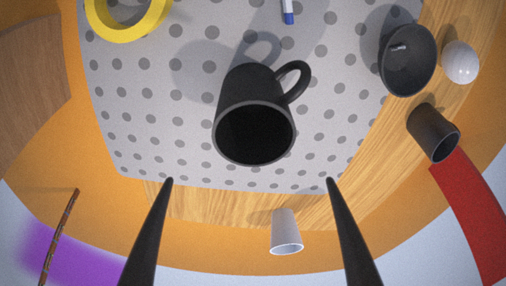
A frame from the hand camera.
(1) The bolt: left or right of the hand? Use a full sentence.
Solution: The bolt lies to the gripper's right.
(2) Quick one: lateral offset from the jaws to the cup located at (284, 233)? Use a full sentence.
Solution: The left/right displacement of the cup located at (284, 233) relative to the tool tip is 67 millimeters to the right.
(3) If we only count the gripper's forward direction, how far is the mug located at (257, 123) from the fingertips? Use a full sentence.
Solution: Along where the gripper points, the separation between its tips and the mug located at (257, 123) is 140 millimeters.
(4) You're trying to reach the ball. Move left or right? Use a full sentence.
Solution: With respect to the fingers, the ball is located on the right.
